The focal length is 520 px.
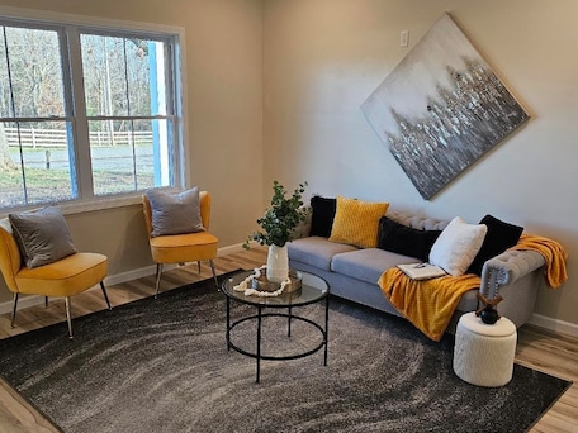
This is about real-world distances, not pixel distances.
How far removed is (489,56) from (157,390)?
3151 mm

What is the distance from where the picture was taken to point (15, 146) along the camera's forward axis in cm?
385

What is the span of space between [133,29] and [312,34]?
1598mm

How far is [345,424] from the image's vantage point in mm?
2552

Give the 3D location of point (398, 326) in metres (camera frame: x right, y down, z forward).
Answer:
(0.78, 0.78, 3.70)

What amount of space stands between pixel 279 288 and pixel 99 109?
2.30 meters

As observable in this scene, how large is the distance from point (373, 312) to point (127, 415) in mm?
1999

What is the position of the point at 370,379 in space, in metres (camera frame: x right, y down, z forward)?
(0.47, 0.94, 2.98)

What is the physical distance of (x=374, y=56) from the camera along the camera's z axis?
175 inches

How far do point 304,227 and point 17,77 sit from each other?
2487mm

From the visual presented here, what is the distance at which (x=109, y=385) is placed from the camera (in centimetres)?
289

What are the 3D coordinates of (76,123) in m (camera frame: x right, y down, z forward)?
(-1.67, -0.73, 4.12)

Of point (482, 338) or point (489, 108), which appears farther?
point (489, 108)

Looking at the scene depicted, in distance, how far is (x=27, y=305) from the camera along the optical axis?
156 inches

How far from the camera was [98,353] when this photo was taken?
324 cm

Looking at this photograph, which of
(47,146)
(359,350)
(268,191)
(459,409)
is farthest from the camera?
(268,191)

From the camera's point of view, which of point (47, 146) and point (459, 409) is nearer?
point (459, 409)

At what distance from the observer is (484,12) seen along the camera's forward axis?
3761 millimetres

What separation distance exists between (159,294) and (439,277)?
86.9 inches

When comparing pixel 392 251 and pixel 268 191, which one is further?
pixel 268 191

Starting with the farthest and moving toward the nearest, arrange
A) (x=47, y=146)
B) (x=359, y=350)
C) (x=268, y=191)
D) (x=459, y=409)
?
(x=268, y=191) → (x=47, y=146) → (x=359, y=350) → (x=459, y=409)

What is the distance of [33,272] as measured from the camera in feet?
11.3

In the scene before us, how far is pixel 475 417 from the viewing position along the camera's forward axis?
2.62 metres
